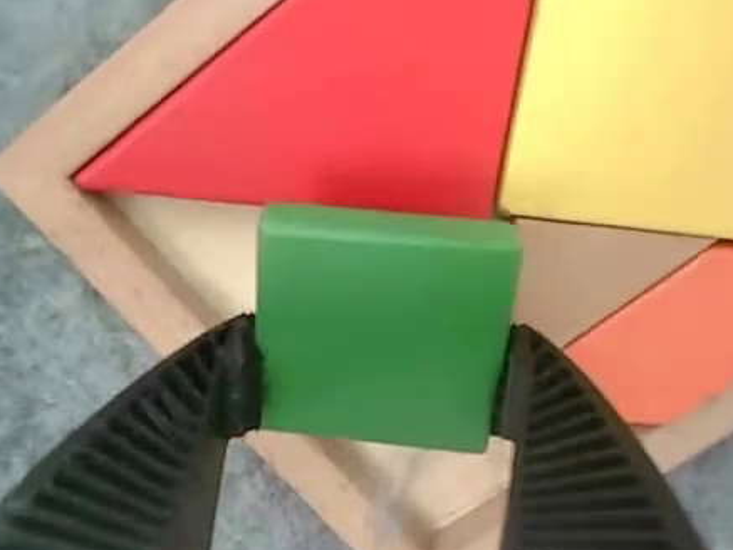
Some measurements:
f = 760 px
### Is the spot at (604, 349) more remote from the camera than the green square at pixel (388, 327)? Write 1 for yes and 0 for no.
1

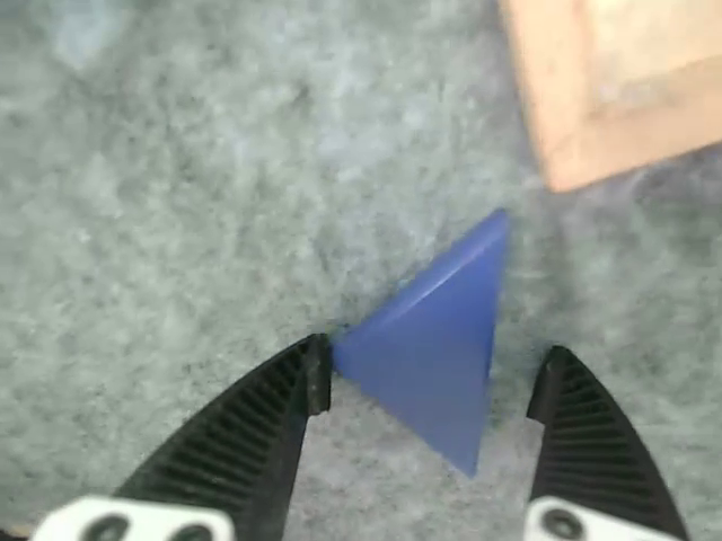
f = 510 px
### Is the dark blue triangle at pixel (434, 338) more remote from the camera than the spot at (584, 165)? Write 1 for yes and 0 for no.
1

